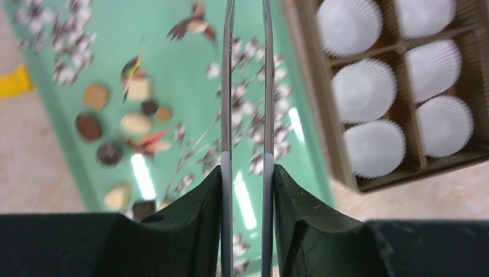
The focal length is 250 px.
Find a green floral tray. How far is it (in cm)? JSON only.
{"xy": [78, 34], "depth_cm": 30.4}
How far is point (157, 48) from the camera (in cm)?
31.1
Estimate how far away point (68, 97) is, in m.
0.310
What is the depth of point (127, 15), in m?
0.306
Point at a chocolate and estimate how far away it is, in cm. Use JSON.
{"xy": [87, 124], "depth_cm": 29.9}
